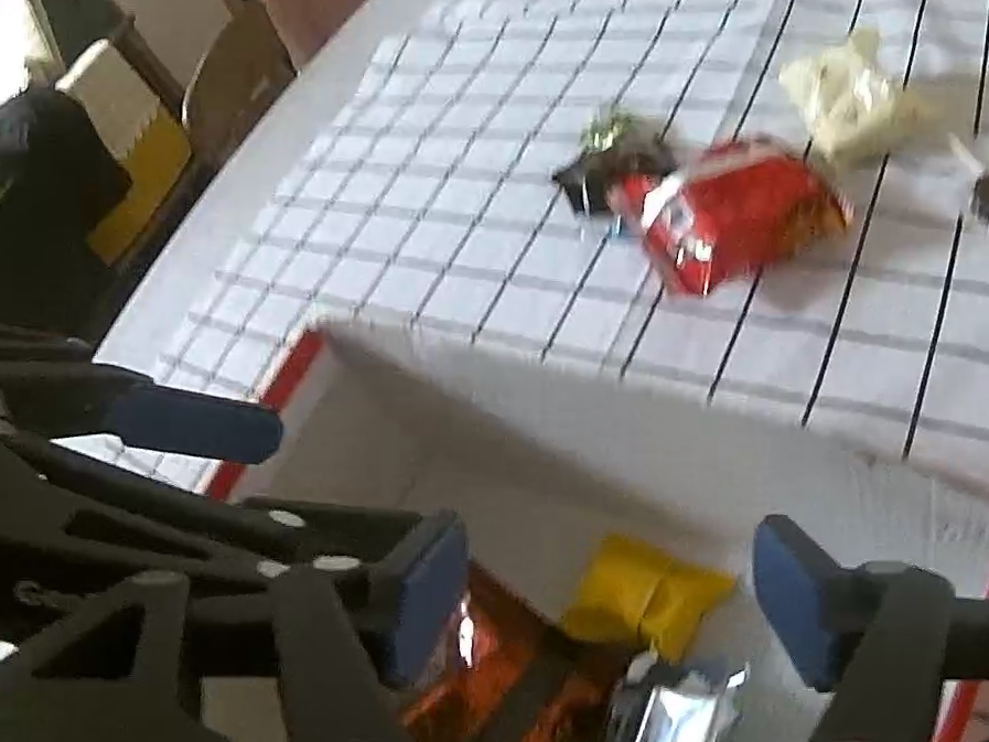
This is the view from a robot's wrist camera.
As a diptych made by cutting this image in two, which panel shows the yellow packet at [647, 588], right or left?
right
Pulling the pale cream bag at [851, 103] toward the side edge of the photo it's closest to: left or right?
right
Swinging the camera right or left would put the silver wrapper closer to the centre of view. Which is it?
right
